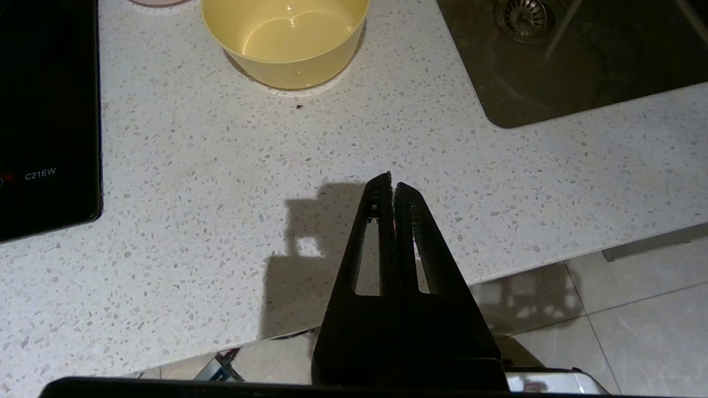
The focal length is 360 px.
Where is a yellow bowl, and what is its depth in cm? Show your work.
Location: (285, 39)
Edge pixels: (221, 45), (358, 45)
Size in pixels = 358 - 221 = 137 px
Real size ≈ 10.2 cm
Distance = focal length × real size / size in pixels = 360 × 10.2 / 137 = 26.8 cm
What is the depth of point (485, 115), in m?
0.268
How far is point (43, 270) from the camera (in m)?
0.244
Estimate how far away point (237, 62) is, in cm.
26.4
